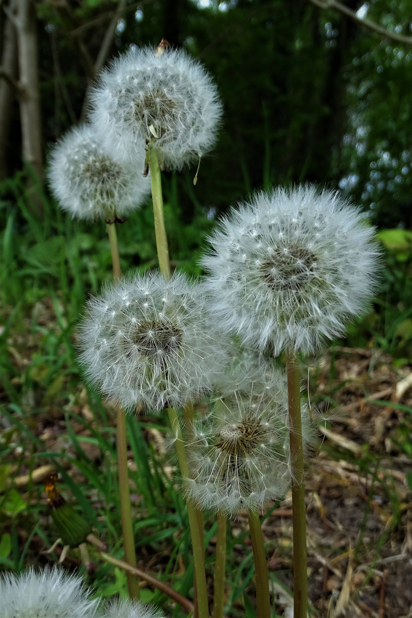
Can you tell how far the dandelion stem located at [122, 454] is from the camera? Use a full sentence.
The dandelion stem located at [122, 454] lies at roughly 284 mm from the camera.
